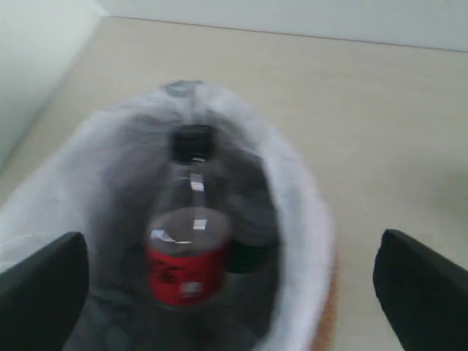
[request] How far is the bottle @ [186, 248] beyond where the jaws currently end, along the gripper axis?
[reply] 121mm
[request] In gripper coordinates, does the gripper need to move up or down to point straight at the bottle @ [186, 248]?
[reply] down
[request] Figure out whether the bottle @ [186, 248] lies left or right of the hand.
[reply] left
